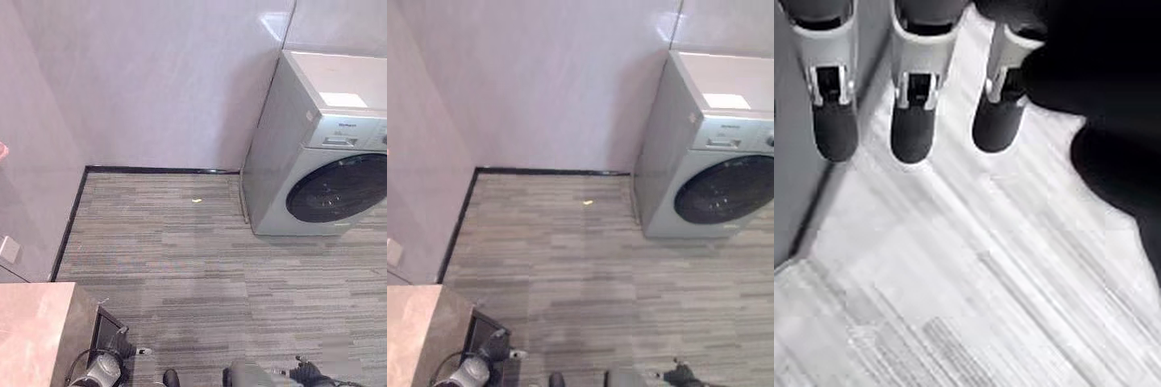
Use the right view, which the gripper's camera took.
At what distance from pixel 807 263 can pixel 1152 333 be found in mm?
476

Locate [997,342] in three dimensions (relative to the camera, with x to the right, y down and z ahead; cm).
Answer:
(3.6, 18.6, 69.7)

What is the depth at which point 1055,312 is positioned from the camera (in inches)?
29.58

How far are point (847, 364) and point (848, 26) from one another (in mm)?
527

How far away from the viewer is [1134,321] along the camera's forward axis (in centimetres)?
79.4

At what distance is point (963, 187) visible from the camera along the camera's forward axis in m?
0.781

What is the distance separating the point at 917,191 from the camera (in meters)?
0.751

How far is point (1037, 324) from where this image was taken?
0.732 m

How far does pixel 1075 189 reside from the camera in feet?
2.809

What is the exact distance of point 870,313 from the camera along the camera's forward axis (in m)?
0.647

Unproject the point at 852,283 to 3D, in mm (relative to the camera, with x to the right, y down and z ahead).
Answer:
(-138, 108, 655)

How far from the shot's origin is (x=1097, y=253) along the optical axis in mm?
821

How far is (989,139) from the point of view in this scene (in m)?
0.220

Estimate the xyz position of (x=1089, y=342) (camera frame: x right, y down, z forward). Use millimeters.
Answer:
(156, 196, 751)

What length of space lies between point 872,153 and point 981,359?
0.301 meters
